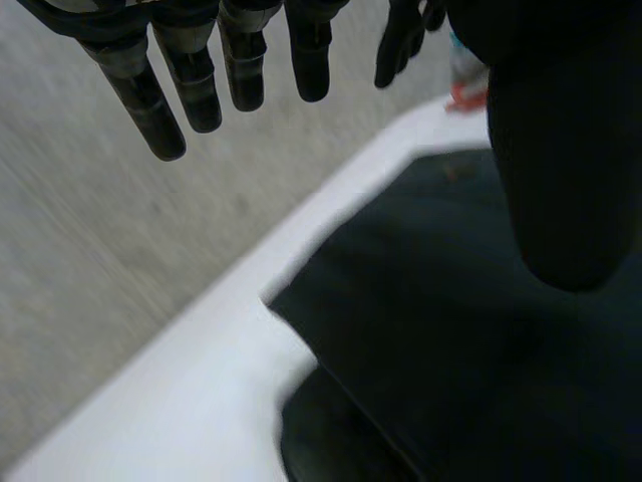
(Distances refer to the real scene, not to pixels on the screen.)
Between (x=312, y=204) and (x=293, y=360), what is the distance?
1.340 ft

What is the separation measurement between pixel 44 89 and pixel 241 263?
0.358m

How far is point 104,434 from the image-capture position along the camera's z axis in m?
0.417

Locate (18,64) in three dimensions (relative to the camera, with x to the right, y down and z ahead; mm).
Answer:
(-390, -231, 502)

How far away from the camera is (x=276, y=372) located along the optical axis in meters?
0.323

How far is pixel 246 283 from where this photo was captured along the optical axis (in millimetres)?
551

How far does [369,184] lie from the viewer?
592mm

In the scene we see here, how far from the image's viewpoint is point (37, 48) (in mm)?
513

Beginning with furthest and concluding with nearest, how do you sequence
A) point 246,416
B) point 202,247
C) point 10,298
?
point 202,247 → point 10,298 → point 246,416

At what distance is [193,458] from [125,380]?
278 mm

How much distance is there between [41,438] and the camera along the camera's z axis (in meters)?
0.509

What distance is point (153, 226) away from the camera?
1.940 feet

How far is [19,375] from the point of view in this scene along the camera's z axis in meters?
0.497

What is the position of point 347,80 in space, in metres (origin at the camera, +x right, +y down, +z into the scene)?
(0.052, -0.335, 0.804)

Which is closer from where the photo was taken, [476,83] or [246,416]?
[246,416]

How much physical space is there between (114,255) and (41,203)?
0.111 m
